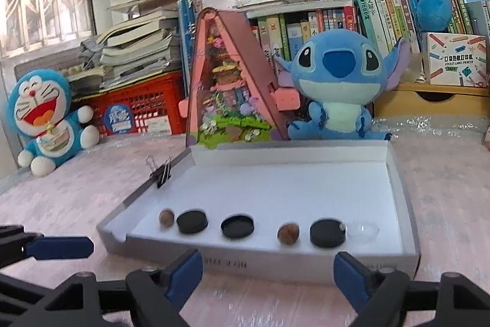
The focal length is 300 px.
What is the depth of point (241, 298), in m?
0.226
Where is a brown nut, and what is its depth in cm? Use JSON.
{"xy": [166, 217], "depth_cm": 32.1}
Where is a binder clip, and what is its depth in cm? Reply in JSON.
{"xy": [162, 172], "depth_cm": 38.5}
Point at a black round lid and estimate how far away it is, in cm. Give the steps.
Location: (193, 222)
Edge pixels: (177, 226), (207, 218)
Apparent span = √((207 − 177)² + (226 − 218)²) = 31 px
Real span ≈ 3.3 cm
Depth = focal length × real span / apparent span = 300 × 3.3 / 31 = 31.9 cm
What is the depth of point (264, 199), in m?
0.353
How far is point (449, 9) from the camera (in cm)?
39.7
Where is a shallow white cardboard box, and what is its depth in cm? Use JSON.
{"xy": [404, 208], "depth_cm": 26.8}
